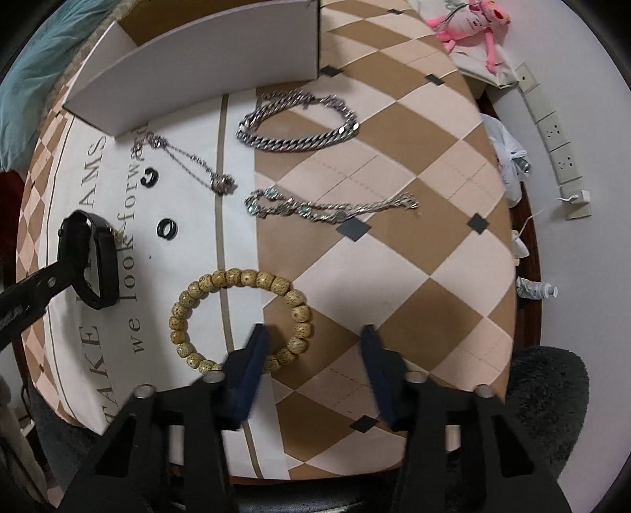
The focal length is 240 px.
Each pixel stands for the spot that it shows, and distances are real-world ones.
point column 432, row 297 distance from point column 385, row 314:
31 mm
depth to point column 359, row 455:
130 mm
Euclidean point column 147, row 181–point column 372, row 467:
261 mm
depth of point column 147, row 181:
134 mm
